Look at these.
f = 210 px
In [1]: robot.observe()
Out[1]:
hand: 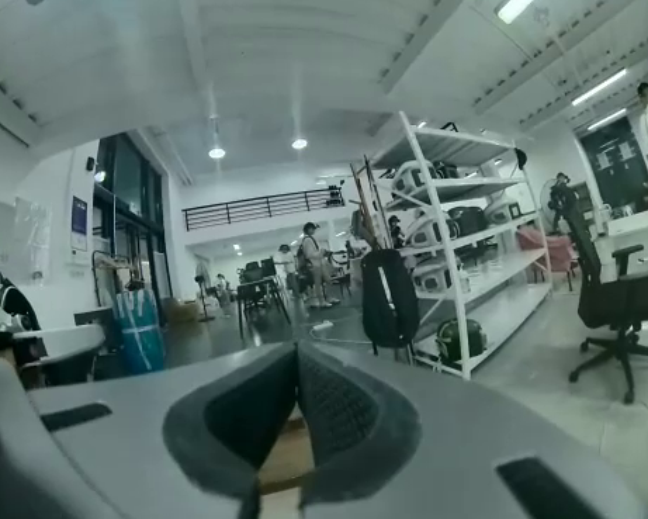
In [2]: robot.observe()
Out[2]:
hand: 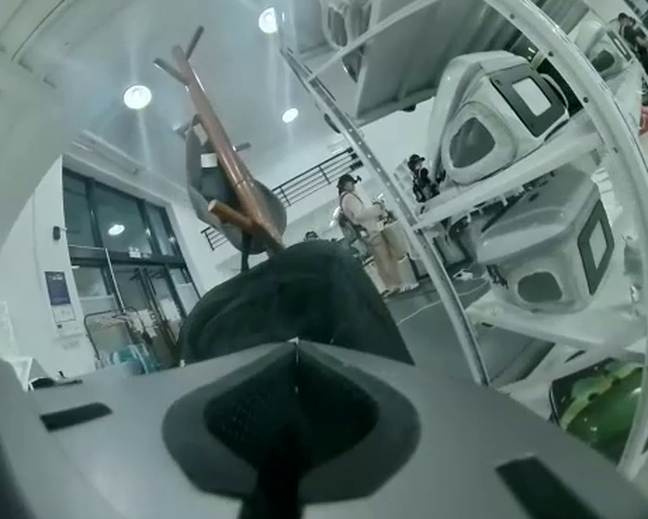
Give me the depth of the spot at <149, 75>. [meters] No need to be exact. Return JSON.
{"estimate_m": 2.1}

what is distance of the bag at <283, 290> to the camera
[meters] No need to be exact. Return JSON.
{"estimate_m": 0.2}

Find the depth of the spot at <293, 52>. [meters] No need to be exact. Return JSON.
{"estimate_m": 0.6}

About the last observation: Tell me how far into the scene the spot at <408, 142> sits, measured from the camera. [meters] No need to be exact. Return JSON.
{"estimate_m": 4.2}

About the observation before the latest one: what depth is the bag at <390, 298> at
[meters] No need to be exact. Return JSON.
{"estimate_m": 1.2}

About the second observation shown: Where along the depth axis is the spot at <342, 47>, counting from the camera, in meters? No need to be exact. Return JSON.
{"estimate_m": 0.4}

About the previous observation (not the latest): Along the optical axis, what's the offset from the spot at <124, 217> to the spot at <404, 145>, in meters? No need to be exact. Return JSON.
{"estimate_m": -1.4}

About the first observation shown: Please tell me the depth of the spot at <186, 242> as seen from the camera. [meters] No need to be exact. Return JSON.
{"estimate_m": 5.2}

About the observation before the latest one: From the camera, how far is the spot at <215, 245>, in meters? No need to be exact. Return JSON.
{"estimate_m": 5.5}

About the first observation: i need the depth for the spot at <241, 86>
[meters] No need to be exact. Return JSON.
{"estimate_m": 1.4}

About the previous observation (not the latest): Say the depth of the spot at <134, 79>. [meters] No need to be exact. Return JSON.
{"estimate_m": 0.9}

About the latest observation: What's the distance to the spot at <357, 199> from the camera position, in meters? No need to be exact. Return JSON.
{"estimate_m": 2.3}

